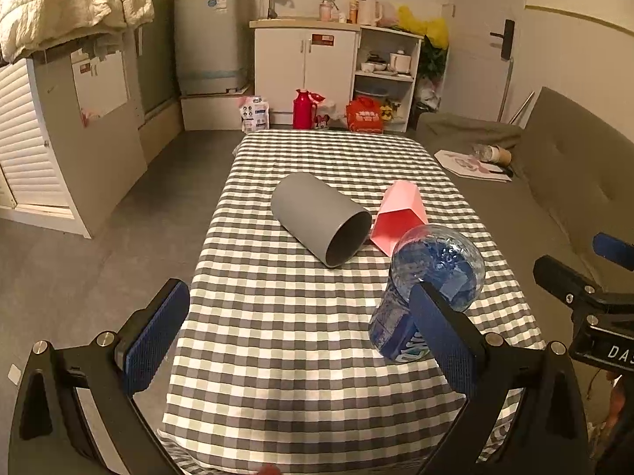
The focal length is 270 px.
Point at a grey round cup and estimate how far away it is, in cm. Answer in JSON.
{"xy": [320, 218], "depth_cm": 26.2}
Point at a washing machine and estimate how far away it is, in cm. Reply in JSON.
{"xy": [210, 38], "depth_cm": 148.8}
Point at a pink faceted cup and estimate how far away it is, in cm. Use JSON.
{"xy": [399, 216], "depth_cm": 28.5}
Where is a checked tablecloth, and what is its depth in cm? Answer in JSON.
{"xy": [291, 326], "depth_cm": 22.9}
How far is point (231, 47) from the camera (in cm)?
154.5
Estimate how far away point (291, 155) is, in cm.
49.2
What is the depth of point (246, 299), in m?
0.25
